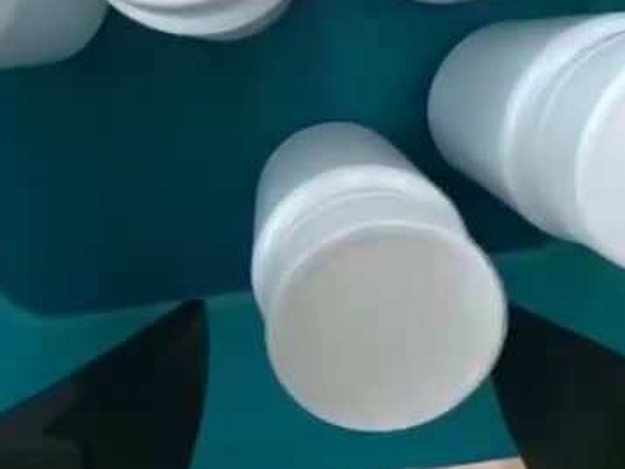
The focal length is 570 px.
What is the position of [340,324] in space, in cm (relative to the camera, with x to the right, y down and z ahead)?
(0.4, 1.3, 8.5)

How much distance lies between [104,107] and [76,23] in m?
0.032

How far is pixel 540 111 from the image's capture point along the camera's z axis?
89mm

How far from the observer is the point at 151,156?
0.146 meters

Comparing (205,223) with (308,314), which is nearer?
(308,314)

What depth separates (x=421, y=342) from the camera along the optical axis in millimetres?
86

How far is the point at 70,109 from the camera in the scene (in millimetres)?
141

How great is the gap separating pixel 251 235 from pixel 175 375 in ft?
0.245

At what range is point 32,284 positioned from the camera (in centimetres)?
15.5

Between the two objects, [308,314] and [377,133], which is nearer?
[308,314]

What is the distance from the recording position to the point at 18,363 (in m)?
0.142

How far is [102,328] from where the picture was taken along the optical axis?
15.8 centimetres

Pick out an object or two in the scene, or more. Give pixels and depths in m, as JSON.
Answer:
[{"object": "basket floor", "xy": [84, 207], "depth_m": 0.149}]

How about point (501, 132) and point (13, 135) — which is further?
point (13, 135)

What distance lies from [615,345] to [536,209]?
49 mm

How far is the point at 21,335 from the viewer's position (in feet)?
0.494

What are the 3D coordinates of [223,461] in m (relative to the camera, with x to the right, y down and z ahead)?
(-0.018, 0.044, 0.110)

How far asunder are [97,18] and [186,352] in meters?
0.080
